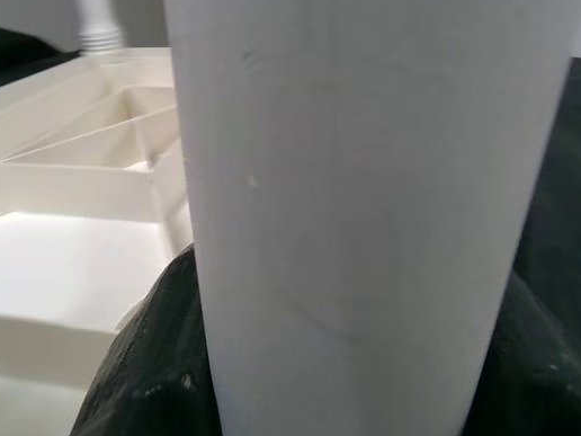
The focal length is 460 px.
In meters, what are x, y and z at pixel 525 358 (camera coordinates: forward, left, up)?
(0.056, -0.028, -0.017)

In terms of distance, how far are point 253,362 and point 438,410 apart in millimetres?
24

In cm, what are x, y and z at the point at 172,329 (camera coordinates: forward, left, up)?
(6.0, 1.5, -1.5)

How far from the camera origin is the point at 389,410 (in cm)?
5.6

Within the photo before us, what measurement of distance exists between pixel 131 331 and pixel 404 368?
3.6 centimetres

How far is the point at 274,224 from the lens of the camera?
5.2 centimetres

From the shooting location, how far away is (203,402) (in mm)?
58

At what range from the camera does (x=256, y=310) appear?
0.05 metres

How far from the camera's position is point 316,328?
0.174 feet

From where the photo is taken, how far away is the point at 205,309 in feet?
0.20

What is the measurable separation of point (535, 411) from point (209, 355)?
1.58 inches

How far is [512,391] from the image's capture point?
0.06 metres

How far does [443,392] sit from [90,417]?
4.3 cm

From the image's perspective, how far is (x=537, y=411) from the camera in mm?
56

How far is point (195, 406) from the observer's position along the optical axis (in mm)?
57

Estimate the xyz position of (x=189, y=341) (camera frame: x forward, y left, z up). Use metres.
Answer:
(0.059, 0.013, -0.016)
